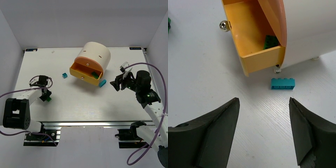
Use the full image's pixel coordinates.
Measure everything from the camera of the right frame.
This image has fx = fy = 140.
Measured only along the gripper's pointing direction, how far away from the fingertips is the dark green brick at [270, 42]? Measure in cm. 19.1 centimeters ahead.
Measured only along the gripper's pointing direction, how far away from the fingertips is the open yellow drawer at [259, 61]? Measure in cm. 11.4 centimeters ahead.
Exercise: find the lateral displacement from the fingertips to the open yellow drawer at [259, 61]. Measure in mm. My estimate is 14 millimeters left.
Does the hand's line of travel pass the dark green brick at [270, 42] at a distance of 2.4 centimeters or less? nope
